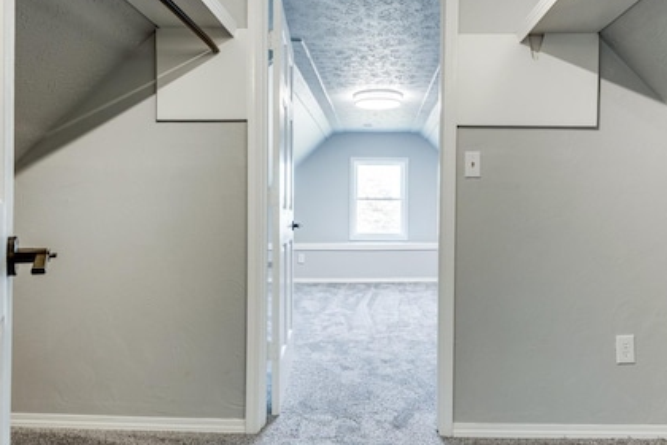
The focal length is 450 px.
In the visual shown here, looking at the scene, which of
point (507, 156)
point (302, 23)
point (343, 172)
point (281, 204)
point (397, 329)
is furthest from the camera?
point (343, 172)

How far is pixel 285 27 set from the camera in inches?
86.3

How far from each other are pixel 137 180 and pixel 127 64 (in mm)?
485

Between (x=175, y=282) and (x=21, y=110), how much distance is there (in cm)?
86

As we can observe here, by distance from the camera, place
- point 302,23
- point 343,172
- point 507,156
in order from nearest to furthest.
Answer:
point 507,156 → point 302,23 → point 343,172

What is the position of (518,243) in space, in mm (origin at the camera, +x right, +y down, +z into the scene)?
(779, 89, 1807)

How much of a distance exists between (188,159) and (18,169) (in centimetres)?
70

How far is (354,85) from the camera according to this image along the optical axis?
374 centimetres

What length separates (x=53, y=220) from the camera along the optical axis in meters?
2.02

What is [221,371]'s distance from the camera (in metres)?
1.97

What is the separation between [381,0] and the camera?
7.39 ft

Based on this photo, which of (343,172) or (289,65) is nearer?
(289,65)

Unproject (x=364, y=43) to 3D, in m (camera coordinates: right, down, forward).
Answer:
(0.21, -1.14, 2.81)

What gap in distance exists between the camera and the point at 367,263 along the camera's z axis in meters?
5.65

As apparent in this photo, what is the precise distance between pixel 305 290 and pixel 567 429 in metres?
3.57

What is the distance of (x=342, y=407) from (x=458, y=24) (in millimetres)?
1812

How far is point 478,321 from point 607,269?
58 cm

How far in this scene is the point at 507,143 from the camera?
1795 millimetres

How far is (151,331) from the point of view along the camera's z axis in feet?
6.55

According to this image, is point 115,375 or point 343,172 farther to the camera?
point 343,172

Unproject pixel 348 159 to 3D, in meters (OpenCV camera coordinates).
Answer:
(0.22, -0.83, 5.91)

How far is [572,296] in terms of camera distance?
5.87ft

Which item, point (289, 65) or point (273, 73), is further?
point (289, 65)
